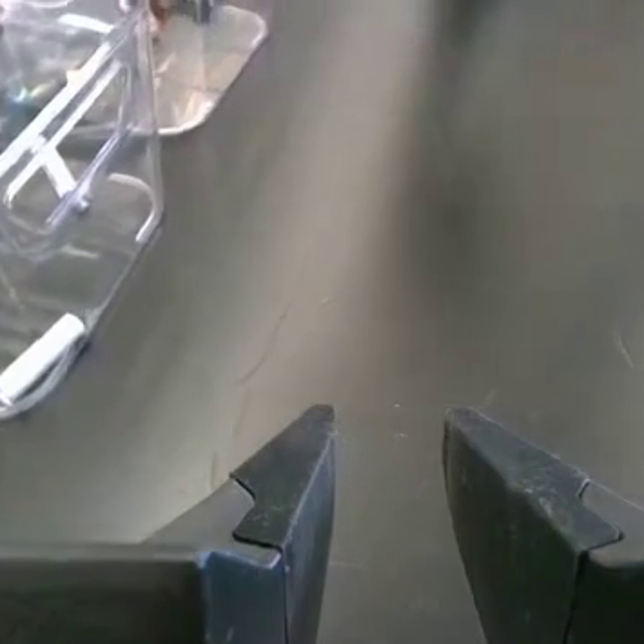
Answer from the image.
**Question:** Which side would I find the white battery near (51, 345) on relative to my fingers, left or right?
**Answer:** From what I can see, left.

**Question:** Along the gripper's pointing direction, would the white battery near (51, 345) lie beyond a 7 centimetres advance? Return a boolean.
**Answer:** True

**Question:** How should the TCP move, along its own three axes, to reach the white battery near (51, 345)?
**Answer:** The gripper should go 13.0 centimetres left, 3.4 centimetres down and 13.3 centimetres forward.

